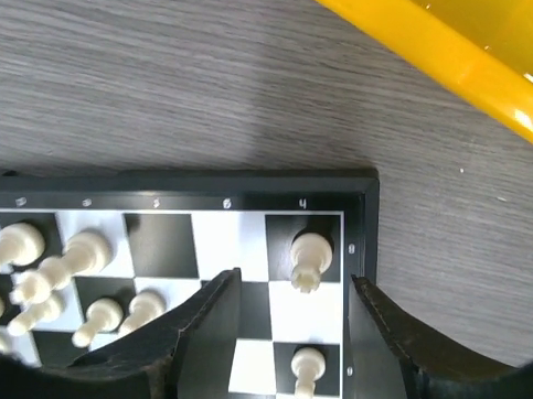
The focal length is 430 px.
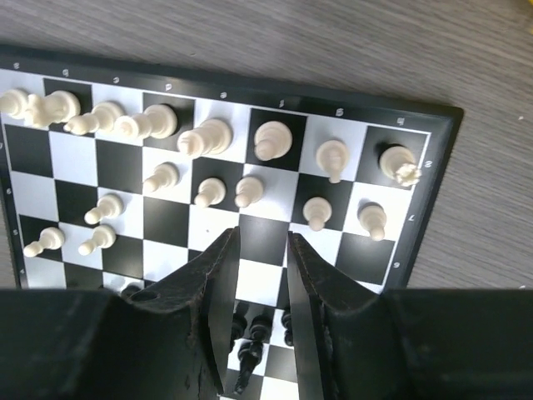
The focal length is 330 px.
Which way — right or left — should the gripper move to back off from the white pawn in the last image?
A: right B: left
A
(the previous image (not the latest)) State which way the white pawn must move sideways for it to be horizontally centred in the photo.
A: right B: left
A
